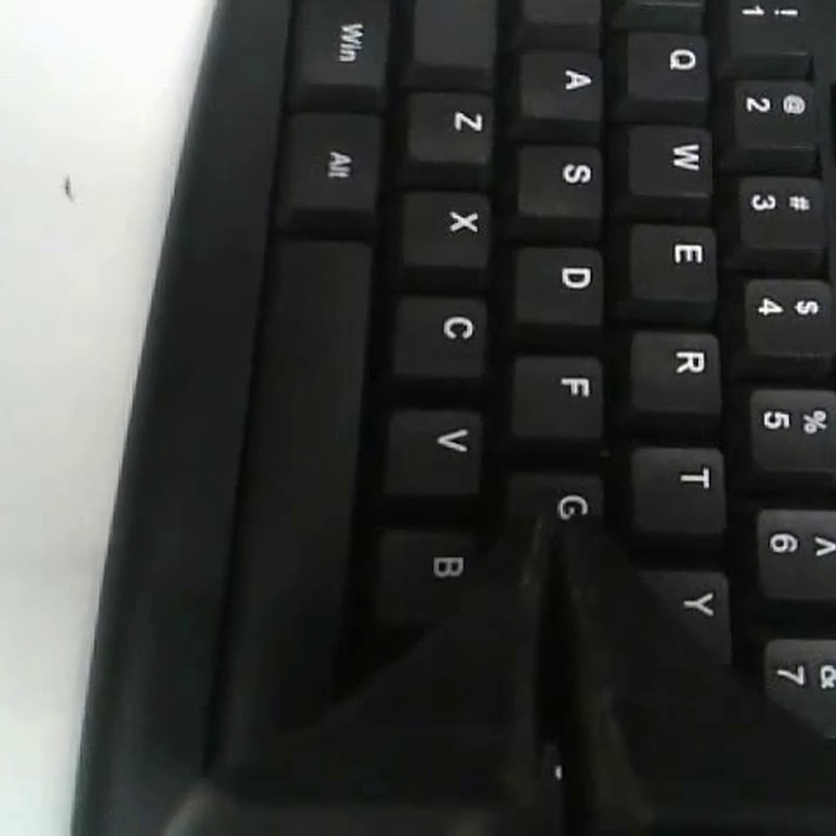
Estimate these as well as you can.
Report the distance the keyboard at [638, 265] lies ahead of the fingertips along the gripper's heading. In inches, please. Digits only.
1.6

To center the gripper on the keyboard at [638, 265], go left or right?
right

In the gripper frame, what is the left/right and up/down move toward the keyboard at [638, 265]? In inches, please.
right by 0.6 and up by 1.6

